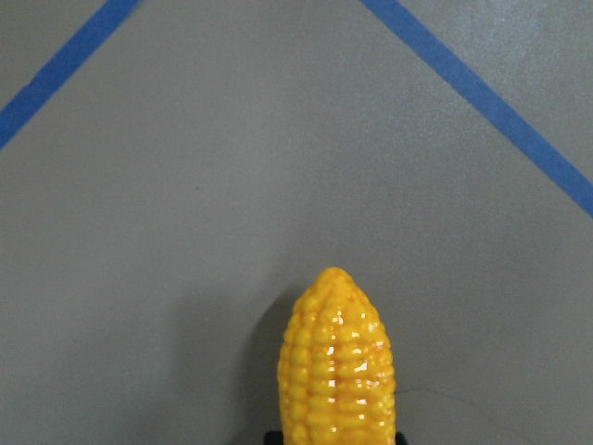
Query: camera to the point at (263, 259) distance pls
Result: 0.165 meters
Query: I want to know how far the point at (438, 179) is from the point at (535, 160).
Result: 0.040 meters
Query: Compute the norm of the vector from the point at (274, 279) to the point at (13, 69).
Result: 0.125 meters
